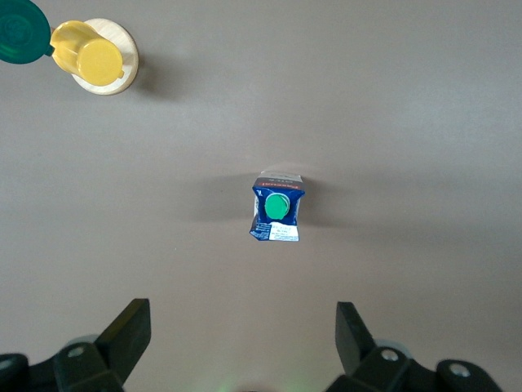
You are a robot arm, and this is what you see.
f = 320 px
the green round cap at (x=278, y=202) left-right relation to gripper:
right
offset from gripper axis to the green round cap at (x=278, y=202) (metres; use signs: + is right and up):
(0.029, 0.037)
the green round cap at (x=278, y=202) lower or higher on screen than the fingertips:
higher
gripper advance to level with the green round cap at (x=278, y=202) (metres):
0.247
